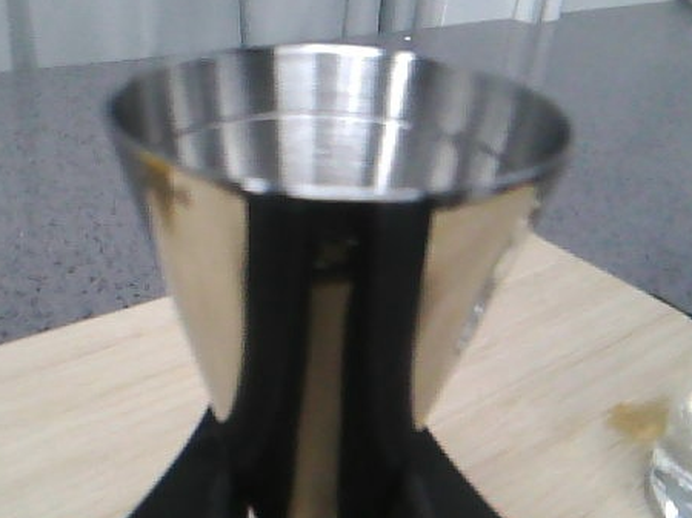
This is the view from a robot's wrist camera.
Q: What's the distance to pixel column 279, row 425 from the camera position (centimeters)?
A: 7.6
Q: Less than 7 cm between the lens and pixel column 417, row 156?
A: no
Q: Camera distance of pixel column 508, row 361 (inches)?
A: 9.8
